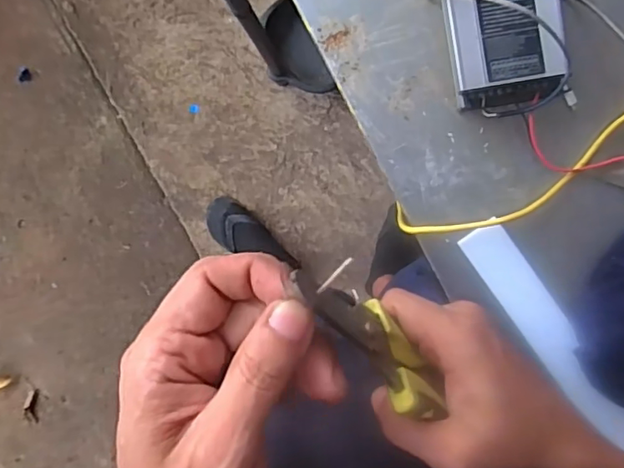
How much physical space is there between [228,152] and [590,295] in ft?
3.316

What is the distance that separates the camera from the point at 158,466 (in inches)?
8.27

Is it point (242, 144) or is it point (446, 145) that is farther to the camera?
point (242, 144)

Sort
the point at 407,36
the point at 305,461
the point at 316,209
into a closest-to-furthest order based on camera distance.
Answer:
the point at 305,461, the point at 407,36, the point at 316,209

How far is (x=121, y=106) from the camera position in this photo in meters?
1.403

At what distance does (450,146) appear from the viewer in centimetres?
55.9

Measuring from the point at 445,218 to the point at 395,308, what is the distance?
0.307 metres

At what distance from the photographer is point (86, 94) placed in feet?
4.629

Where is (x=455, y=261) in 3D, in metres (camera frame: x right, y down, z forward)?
(0.157, 0.029, 0.575)

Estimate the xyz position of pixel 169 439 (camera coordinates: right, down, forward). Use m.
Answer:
(-0.047, 0.072, 0.212)

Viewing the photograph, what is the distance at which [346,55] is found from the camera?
564mm

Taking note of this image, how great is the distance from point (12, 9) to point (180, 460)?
151.3 cm

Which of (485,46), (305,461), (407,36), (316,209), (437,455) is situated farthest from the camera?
(316,209)

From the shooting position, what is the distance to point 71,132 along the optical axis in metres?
1.432

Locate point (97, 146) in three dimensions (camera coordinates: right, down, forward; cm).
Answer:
(-49.1, -21.1, 142.6)

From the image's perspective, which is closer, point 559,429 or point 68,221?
point 559,429

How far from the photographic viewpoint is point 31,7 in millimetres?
1422

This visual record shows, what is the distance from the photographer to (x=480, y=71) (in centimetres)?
50.3

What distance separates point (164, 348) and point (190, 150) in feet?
4.036

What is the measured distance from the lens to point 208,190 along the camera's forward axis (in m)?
1.411

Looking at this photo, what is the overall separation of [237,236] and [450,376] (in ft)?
3.706

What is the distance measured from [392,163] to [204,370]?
1.283 feet

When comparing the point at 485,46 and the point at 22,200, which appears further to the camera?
the point at 22,200
